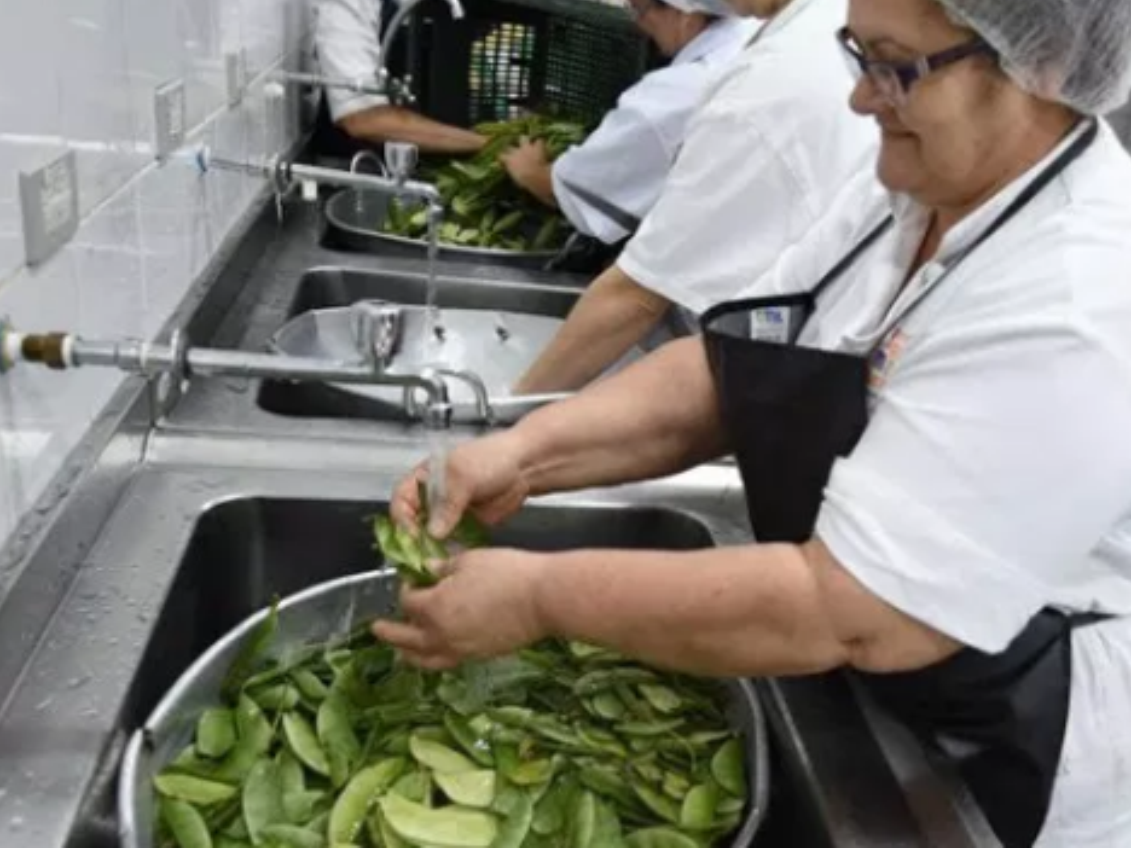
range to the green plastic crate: 240 cm
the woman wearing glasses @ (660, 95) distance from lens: 195 cm
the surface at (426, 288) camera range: 199 cm
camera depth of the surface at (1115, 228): 111 cm
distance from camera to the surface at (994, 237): 114 cm
